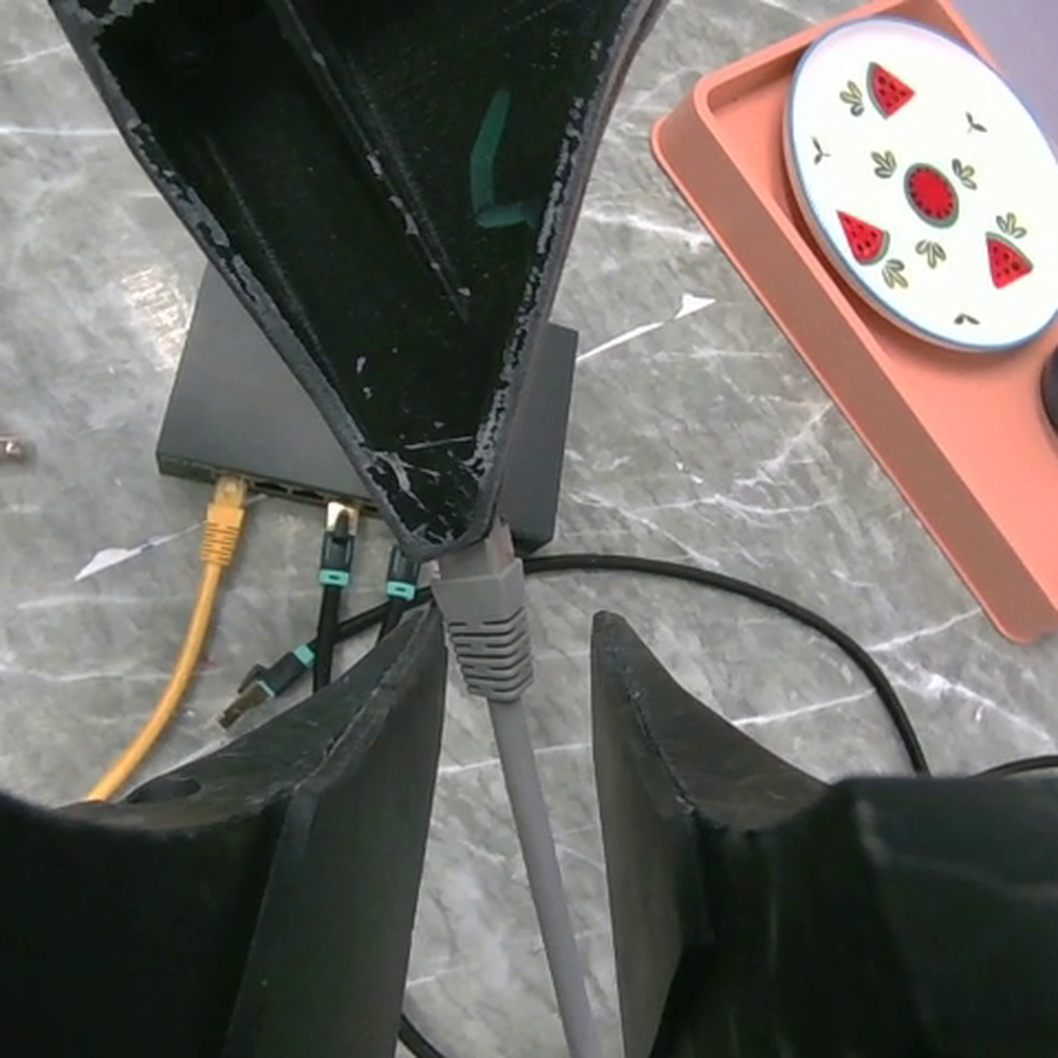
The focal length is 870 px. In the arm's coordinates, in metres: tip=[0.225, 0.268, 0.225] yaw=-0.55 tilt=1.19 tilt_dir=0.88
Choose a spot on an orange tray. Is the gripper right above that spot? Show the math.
Orange tray: at (1041, 527)
Going straight down, the gripper lands at: (514, 632)
Error right in the image: about 0.365 m
Error up in the image: about 0.109 m
Image right, in the arm's axes = (cos(yaw), sin(yaw)) = (cos(-0.55), sin(-0.55)) = (0.853, -0.523)
Image up, in the arm's axes = (-sin(yaw), cos(yaw)) = (0.523, 0.853)
Move = error right * image right + error up * image up = 0.365 * (0.853, -0.523) + 0.109 * (0.523, 0.853) = (0.368, -0.098) m
Target = tip + move = (0.225, 0.268) + (0.368, -0.098) = (0.593, 0.170) m
Length of the move = sqrt(0.368^2 + (-0.098)^2) = 0.381 m
Lined up (within 0.02 m)? 0.381 >= 0.02, so no
